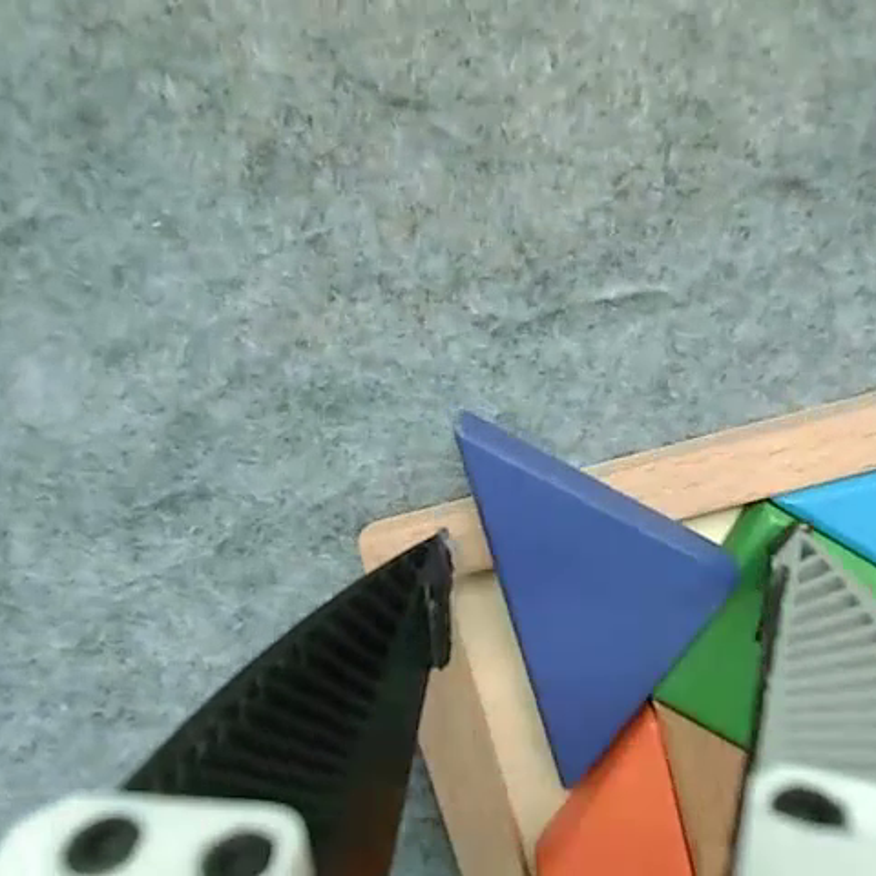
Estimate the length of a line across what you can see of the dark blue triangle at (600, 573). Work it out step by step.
Actual span ≈ 3.1 cm
Endpoints: (508, 602), (707, 542)
Span in pixels = sqrt((707 - 508)^2 + (602 - 542)^2) = 208 px
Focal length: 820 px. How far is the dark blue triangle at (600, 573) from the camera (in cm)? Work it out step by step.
Depth = focal length * actual span / span in pixels = 820 * 3.1 / 208 = 12.2 cm
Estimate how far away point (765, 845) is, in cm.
6.9
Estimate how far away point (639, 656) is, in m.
0.126
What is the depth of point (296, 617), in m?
0.138
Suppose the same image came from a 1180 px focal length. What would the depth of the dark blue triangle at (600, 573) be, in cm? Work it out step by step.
Depth = focal length * actual span / span in pixels = 1180 * 3.1 / 208 = 17.6 cm
